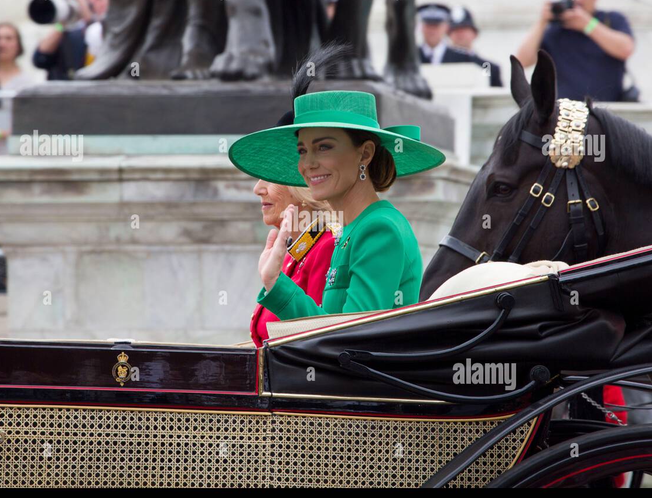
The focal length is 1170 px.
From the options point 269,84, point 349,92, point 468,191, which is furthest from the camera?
point 269,84

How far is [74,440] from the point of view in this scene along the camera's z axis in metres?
2.95

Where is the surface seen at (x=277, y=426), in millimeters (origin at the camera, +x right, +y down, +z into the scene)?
(-124, 451, 2975)

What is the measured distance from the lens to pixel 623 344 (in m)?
3.05

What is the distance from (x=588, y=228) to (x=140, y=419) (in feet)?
5.92

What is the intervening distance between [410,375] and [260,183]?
142cm

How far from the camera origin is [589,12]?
350 inches

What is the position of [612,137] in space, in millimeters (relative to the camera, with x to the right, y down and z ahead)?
(1001, -390, 4103)

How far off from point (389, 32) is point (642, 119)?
1.91 meters

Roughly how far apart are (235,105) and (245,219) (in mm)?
625

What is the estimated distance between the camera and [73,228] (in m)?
6.25

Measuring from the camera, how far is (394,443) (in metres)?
3.01

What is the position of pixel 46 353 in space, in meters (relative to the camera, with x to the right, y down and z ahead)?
(-0.71, 0.26, 2.94)

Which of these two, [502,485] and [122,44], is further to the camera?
[122,44]

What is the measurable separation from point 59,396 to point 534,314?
1.22 metres

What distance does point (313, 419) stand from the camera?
9.80 ft

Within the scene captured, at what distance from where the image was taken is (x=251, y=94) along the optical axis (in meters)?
6.25

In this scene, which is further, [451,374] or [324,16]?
[324,16]

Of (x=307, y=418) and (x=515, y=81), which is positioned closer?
(x=307, y=418)

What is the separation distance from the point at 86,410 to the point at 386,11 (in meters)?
5.03

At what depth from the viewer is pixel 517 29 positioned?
46.9 feet

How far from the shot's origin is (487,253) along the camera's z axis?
164 inches

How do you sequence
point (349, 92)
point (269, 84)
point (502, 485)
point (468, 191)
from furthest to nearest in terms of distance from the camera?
point (269, 84) > point (468, 191) > point (349, 92) > point (502, 485)
